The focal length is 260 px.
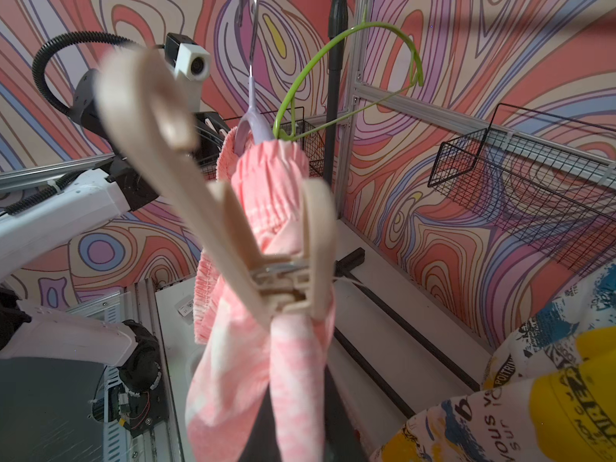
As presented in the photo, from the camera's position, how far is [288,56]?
0.684 meters

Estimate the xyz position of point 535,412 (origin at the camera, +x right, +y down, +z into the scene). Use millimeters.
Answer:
(140, 104, 165)

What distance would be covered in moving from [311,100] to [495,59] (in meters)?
0.448

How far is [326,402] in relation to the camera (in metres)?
0.075

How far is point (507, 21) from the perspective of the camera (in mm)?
498

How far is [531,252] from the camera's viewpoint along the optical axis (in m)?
0.573

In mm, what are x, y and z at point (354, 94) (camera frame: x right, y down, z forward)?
(145, -404, 826)

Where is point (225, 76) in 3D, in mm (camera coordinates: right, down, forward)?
(-203, -352, 626)

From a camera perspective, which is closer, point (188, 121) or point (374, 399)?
point (188, 121)

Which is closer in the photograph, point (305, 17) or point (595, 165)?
point (595, 165)

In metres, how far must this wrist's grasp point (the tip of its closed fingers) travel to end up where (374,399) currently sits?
0.579

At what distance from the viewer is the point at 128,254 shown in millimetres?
720

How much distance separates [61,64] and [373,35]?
732 mm

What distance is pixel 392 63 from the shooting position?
71.1 cm

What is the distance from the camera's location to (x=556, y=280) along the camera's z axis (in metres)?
0.548

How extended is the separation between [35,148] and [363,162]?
85.2 cm

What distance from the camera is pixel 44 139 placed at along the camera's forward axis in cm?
50.5

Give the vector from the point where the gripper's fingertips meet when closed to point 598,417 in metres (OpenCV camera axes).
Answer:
(0.156, 0.041, 0.048)

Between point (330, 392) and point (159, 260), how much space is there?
84.8 centimetres

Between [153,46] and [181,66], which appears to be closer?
[181,66]

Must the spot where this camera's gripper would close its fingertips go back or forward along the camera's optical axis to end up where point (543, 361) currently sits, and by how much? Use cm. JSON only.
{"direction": "forward", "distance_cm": 9.9}

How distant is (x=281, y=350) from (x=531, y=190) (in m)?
0.665

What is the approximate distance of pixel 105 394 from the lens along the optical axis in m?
0.546

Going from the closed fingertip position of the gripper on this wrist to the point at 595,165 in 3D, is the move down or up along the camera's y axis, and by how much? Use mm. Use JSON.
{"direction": "up", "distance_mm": 150}

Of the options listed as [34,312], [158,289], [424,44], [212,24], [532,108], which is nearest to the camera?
[34,312]

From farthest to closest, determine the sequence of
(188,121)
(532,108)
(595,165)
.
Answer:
1. (532,108)
2. (595,165)
3. (188,121)

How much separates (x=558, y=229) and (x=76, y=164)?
3.294ft
